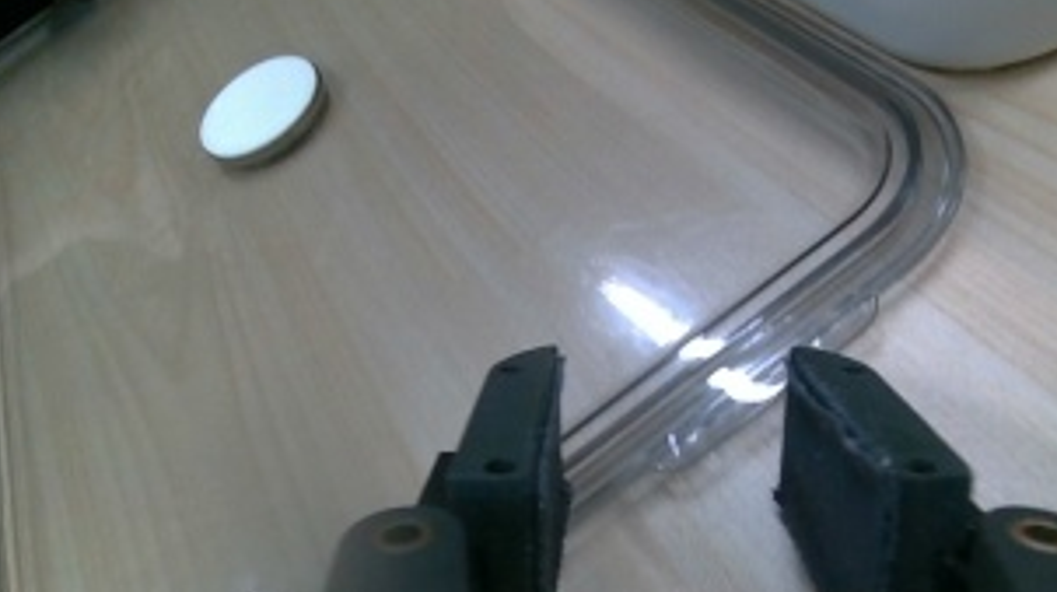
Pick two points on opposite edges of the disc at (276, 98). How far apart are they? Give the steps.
True size ≈ 3.5 cm
Edge pixels: (216, 159), (310, 65)
Apparent size = √((310 − 216)² + (159 − 65)²) = 133 px
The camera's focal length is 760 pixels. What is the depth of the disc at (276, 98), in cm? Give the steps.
Depth = focal length × true size / apparent size = 760 × 3.5 / 133 = 20.0 cm
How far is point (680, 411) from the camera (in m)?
0.121
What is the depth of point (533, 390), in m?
0.088
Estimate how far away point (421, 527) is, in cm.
7.2
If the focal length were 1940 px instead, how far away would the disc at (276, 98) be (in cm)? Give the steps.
Depth = focal length × true size / apparent size = 1940 × 3.5 / 133 = 51.1 cm
